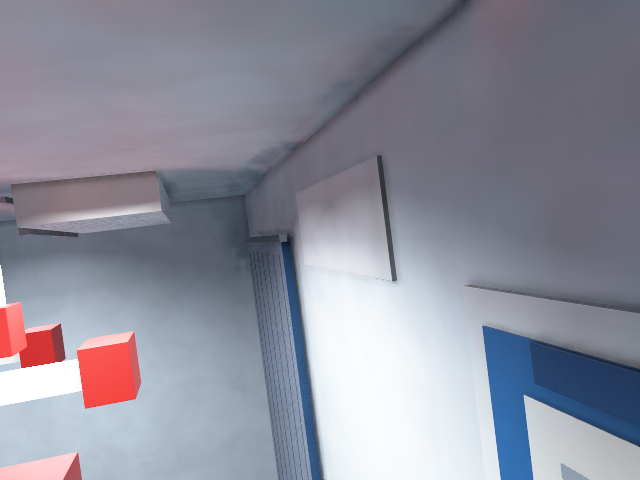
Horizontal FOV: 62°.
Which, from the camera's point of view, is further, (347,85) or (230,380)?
(230,380)

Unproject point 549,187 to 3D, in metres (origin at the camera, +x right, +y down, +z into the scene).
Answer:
(0.351, -0.080, 0.819)

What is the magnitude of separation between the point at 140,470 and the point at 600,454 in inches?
184.20

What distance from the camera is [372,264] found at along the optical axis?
162.2 centimetres

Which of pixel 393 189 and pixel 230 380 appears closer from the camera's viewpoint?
pixel 393 189

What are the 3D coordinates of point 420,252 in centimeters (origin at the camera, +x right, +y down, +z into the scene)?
(24.6, 3.1, 130.9)

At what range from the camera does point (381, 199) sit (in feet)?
4.845

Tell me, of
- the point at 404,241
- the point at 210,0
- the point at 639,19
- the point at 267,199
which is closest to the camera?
the point at 639,19

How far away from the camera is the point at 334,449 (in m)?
2.558

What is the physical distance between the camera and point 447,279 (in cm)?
118.8

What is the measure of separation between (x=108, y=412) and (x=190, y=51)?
4278 millimetres

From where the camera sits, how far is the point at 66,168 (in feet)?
7.327

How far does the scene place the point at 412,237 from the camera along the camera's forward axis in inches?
52.89

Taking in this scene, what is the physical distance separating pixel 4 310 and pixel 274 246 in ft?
4.881

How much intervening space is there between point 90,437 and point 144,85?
4184 millimetres

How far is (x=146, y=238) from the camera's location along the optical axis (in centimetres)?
466.5

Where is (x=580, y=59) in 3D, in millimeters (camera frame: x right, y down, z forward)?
(352, -244, 724)

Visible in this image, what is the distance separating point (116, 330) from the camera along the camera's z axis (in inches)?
181.19

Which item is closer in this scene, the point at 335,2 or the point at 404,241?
the point at 335,2

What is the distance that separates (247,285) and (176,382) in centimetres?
104.8

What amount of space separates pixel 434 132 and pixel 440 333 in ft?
1.525

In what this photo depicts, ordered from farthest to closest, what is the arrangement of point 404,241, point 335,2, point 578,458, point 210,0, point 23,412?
point 23,412
point 404,241
point 335,2
point 210,0
point 578,458

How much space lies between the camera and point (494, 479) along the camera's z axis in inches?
41.89
